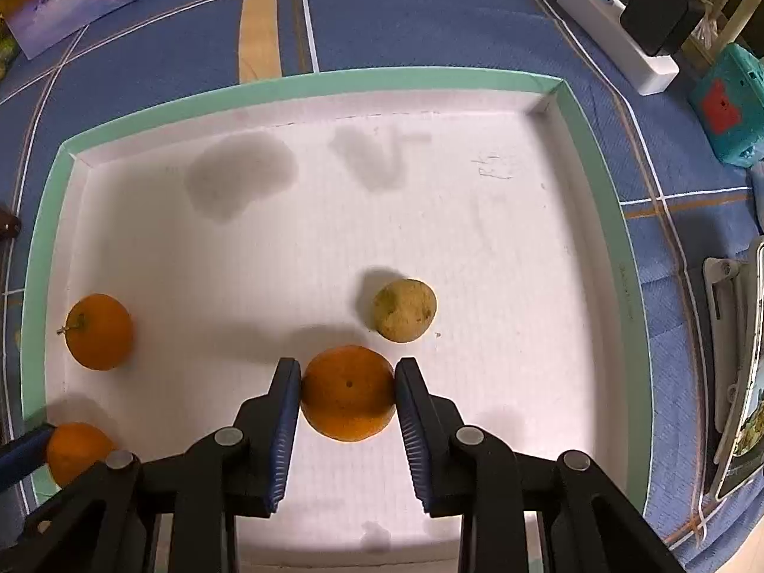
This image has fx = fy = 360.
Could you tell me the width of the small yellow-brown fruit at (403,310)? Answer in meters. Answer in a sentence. Measured across, the small yellow-brown fruit at (403,310) comes to 0.024 meters.
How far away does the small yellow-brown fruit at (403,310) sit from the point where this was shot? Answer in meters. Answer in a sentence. Along the camera's viewing axis, the small yellow-brown fruit at (403,310) is 0.130 meters out.
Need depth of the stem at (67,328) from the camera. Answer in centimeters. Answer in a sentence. The stem at (67,328) sits 12.7 centimeters from the camera.
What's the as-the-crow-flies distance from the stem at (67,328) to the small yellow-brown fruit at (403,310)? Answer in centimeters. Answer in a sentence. The stem at (67,328) and the small yellow-brown fruit at (403,310) are 14.6 centimeters apart.
